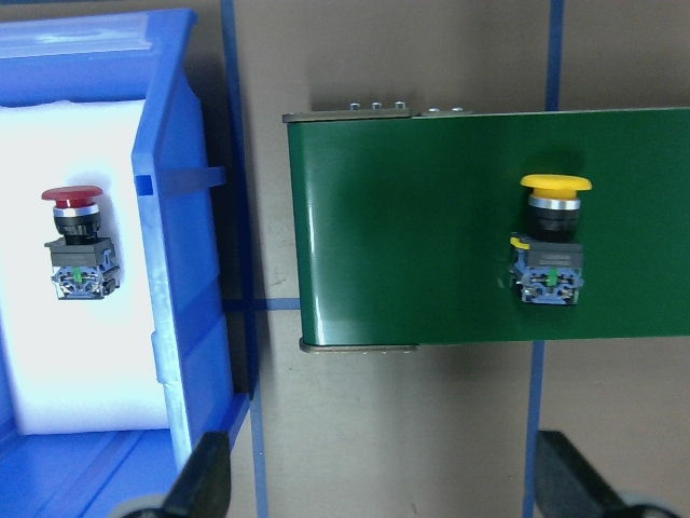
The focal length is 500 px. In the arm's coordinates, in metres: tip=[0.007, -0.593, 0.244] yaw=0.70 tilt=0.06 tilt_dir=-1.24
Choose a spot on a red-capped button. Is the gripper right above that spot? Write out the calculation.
Red-capped button: pixel (72, 196)
Spot straight below the gripper: (373, 301)
Gap right in the picture ≈ -0.200 m
Gap up in the picture ≈ 0.074 m
Picture right, in the arm's axes = (cos(yaw), sin(yaw)) = (cos(0.70), sin(0.70)) = (0.765, 0.644)
Picture up, in the arm's axes = (-sin(yaw), cos(yaw)) = (-0.644, 0.765)
Move = gap right × picture right + gap up × picture up = -0.200 × (0.765, 0.644) + 0.074 × (-0.644, 0.765) = (-0.201, -0.072) m
Goal = tip + move = (0.007, -0.593) + (-0.201, -0.072) = (-0.194, -0.665) m
Distance to move = √((-0.201)² + (-0.072)²) = 0.214 m
Lined up (within 0.02 m)? 0.214 ≥ 0.02, so no
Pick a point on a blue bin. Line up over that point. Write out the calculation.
Blue bin: pixel (115, 56)
Spot straight below the gripper: (373, 301)
Gap right in the picture ≈ -0.157 m
Gap up in the picture ≈ 0.161 m
Picture right, in the arm's axes = (cos(yaw), sin(yaw)) = (cos(0.70), sin(0.70)) = (0.765, 0.644)
Picture up, in the arm's axes = (-sin(yaw), cos(yaw)) = (-0.644, 0.765)
Move = gap right × picture right + gap up × picture up = -0.157 × (0.765, 0.644) + 0.161 × (-0.644, 0.765) = (-0.224, 0.022) m
Goal = tip + move = (0.007, -0.593) + (-0.224, 0.022) = (-0.217, -0.571) m
Distance to move = √((-0.224)² + 0.022²) = 0.225 m
Lined up already (within 0.02 m)? 0.225 ≥ 0.02, so no
